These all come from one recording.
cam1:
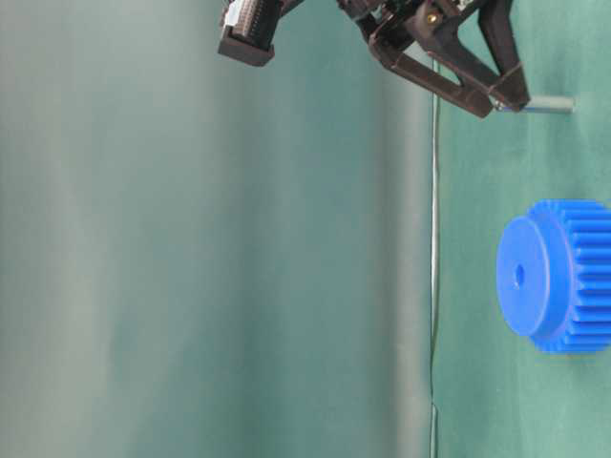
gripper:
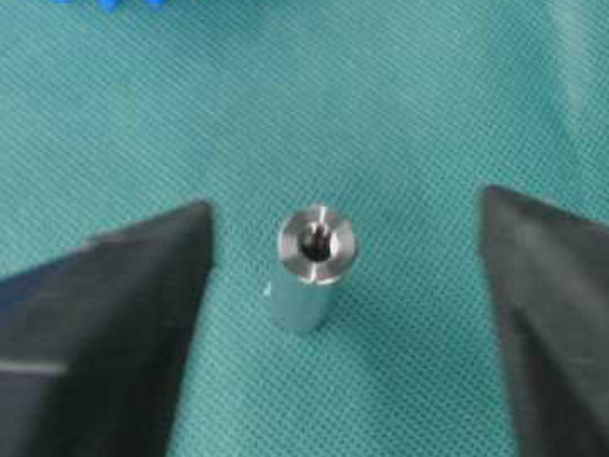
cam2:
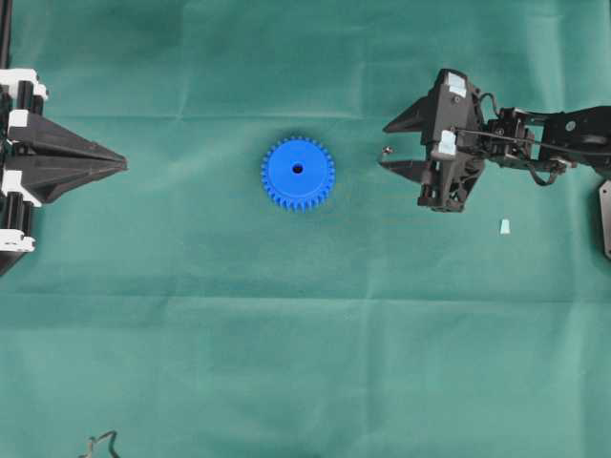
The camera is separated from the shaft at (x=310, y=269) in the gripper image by 15.7 cm.
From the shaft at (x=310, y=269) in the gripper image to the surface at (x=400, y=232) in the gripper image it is 5.1 cm.
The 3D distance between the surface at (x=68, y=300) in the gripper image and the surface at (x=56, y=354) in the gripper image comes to 1.4 cm.
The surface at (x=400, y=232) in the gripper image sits 20.5 cm from the camera.
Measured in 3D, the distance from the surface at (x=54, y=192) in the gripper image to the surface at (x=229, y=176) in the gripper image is 3.2 cm.
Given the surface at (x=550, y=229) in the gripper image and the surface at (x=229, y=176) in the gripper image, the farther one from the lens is the surface at (x=229, y=176) in the gripper image.
